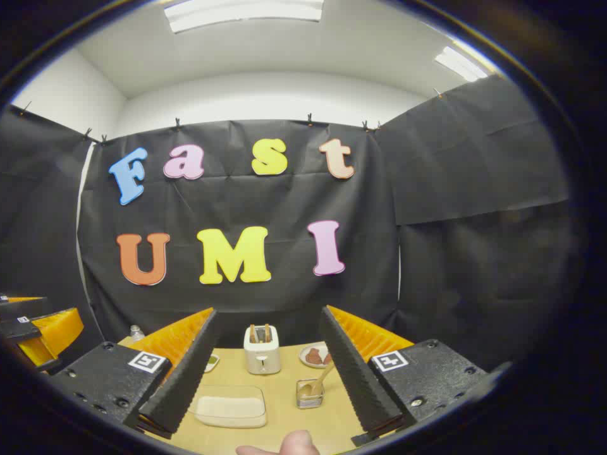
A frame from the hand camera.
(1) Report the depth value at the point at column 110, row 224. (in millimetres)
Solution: 682 millimetres
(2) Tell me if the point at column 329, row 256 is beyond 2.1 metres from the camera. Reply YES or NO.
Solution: NO
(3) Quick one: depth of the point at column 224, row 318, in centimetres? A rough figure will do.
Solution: 83 centimetres
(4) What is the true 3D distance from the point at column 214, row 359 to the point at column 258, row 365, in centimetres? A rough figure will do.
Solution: 24 centimetres
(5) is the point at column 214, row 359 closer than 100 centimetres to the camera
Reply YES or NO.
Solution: YES
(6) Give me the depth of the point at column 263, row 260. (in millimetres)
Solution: 946 millimetres
